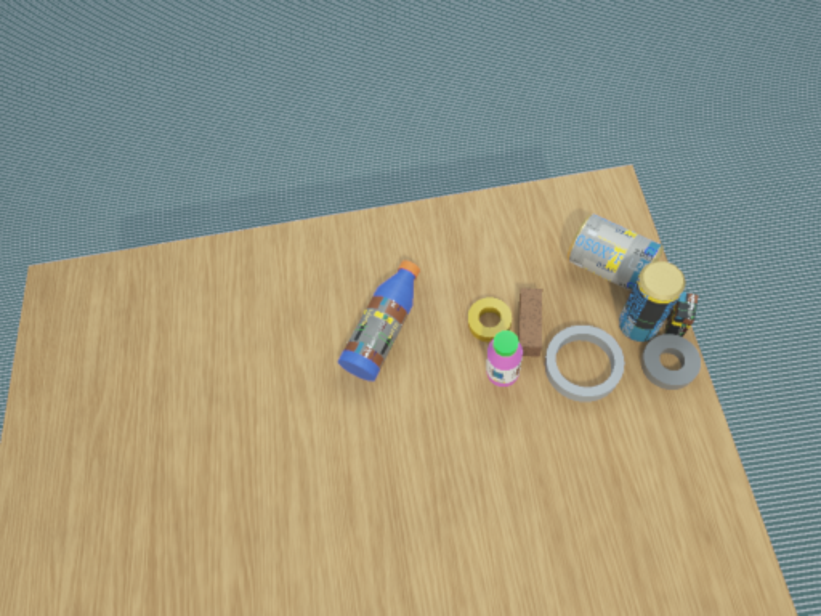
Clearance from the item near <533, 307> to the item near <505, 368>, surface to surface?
0.3 inches
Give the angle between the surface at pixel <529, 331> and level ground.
0°
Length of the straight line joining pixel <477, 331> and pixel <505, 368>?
3.8 inches
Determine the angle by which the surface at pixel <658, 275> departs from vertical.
90°
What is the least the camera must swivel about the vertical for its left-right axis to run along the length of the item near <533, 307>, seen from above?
84°
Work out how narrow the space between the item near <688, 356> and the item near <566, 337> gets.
1.1 inches
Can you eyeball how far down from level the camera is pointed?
63°
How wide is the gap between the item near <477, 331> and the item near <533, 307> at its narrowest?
0.4 inches
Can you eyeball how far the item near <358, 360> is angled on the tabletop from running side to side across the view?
65°
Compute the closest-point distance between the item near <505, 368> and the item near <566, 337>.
1.4 inches
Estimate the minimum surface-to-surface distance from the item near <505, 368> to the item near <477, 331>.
0.9 inches
